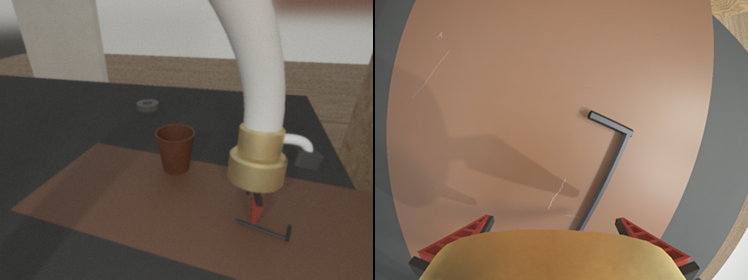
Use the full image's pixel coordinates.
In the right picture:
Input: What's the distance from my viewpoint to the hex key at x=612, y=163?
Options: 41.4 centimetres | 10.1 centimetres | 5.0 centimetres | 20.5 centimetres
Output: 10.1 centimetres
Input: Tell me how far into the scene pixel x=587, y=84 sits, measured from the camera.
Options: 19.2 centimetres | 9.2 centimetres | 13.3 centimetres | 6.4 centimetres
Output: 9.2 centimetres
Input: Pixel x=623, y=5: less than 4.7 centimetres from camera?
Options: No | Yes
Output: No
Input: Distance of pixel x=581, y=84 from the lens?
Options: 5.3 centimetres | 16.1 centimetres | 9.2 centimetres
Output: 9.2 centimetres
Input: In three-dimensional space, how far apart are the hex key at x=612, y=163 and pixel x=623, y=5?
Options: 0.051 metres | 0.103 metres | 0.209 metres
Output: 0.103 metres
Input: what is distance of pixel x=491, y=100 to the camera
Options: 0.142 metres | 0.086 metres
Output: 0.086 metres
